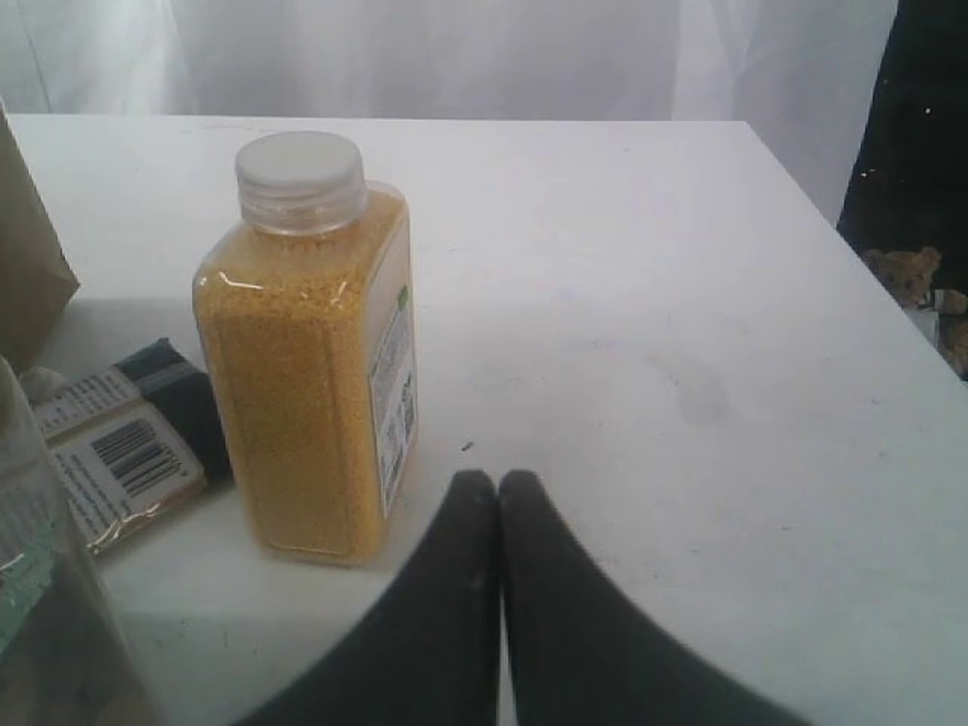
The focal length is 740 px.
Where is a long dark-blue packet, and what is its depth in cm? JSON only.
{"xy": [123, 454], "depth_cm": 32.2}
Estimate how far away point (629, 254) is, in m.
0.508
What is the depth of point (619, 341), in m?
0.430
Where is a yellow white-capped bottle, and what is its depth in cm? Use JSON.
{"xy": [304, 372], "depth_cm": 24.3}
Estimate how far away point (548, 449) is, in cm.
36.0
